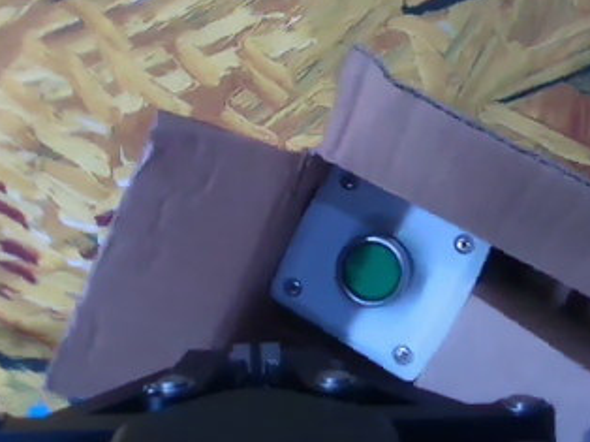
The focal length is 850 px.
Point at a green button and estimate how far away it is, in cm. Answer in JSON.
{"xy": [372, 268], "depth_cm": 34.7}
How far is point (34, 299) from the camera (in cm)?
47.7
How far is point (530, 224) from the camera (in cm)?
26.1
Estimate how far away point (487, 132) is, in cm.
24.3
